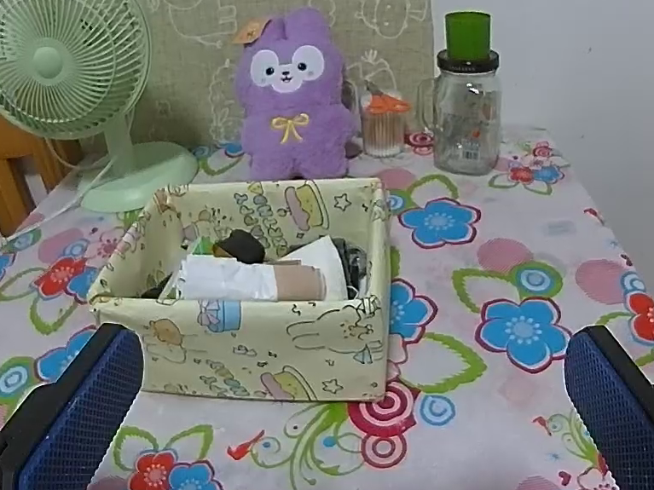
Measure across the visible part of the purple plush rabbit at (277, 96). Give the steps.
Actual span ≈ 12.5 cm
Opposite edges: (239, 101), (340, 90)
Span in the image = √((340 − 239)² + (101 − 90)²) = 102 px
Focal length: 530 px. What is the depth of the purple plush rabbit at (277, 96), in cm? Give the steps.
Distance = focal length × actual span / span in the image = 530 × 12.5 / 102 = 65.0 cm
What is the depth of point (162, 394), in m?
0.36
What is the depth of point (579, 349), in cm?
10.2
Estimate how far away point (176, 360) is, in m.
0.33
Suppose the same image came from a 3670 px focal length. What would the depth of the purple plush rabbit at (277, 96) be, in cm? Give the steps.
Distance = focal length × actual span / span in the image = 3670 × 12.5 / 102 = 449.8 cm
